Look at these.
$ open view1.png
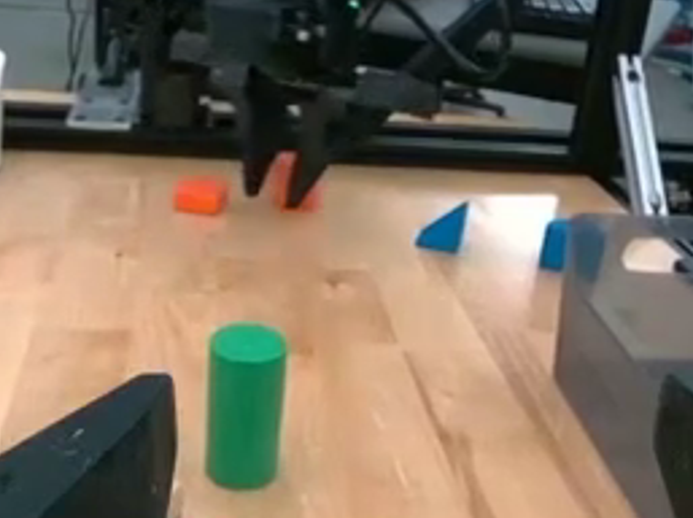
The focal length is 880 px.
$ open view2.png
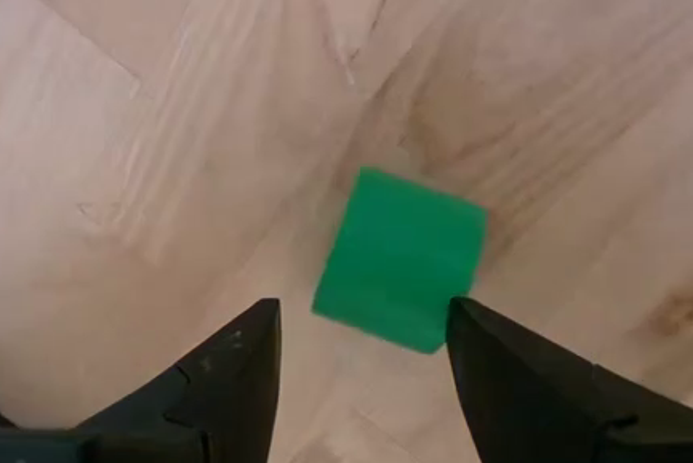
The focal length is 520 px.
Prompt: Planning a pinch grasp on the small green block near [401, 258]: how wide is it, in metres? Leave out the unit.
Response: 0.030

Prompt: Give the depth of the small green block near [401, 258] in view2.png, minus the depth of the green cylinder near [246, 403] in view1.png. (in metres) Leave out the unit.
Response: -0.218

